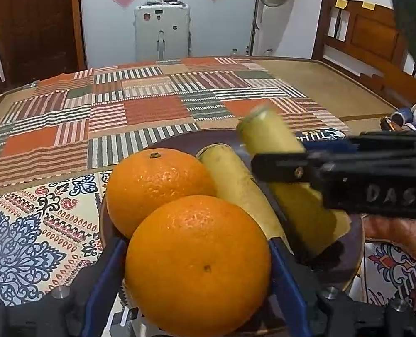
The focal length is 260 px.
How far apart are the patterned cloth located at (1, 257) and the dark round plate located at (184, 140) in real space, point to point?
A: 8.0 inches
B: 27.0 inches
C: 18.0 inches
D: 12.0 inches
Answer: A
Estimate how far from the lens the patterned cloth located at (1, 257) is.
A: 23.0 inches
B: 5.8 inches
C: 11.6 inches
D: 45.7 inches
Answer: B
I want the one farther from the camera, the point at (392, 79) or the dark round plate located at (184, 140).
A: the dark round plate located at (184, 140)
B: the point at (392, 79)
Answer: B
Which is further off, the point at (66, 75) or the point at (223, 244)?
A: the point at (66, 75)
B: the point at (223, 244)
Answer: A
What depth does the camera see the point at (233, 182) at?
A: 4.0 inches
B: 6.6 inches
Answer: B
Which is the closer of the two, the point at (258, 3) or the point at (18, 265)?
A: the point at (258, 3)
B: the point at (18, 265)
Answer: B
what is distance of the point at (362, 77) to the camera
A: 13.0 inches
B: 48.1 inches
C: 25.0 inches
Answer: B
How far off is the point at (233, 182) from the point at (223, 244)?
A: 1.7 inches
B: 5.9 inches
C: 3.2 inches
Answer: C
